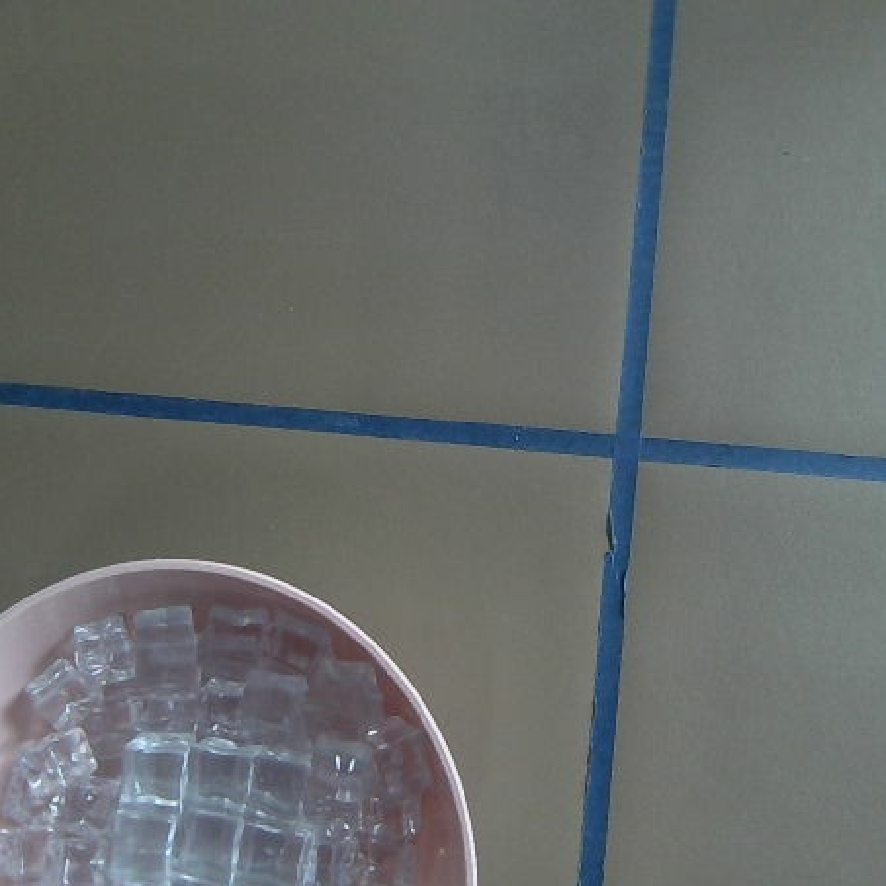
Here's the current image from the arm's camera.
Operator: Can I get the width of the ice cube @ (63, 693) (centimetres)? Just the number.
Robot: 2
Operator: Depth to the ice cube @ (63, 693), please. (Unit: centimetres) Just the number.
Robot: 34
